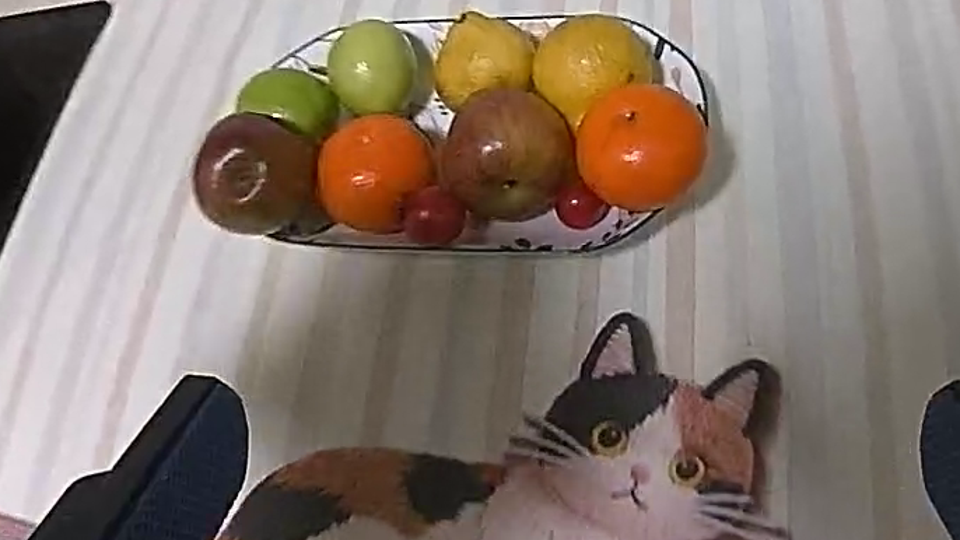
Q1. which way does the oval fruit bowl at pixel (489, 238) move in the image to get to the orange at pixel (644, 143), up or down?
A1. up

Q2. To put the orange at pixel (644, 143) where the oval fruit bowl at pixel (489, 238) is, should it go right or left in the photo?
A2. left

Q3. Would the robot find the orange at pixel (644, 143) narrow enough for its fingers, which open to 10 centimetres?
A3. Yes.

